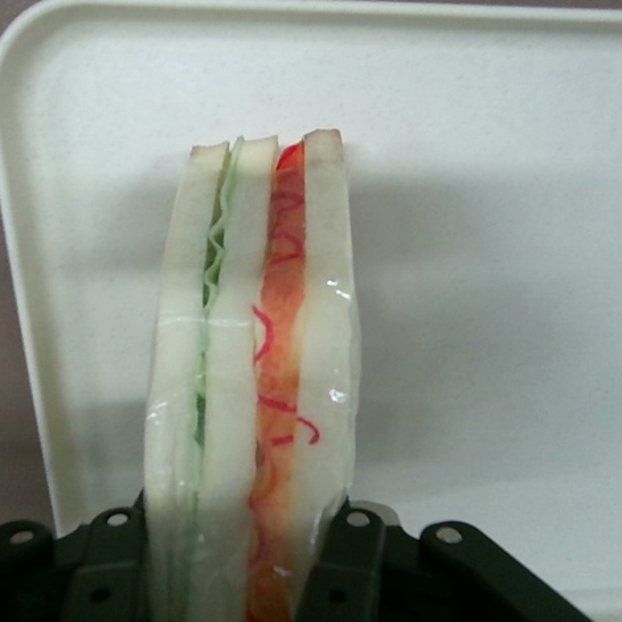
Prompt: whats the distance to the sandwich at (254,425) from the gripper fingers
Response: The sandwich at (254,425) is 5.6 cm away.

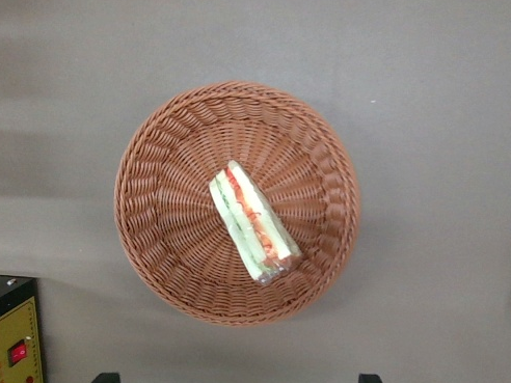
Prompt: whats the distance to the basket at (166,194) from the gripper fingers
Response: The basket at (166,194) is 39.9 cm away.

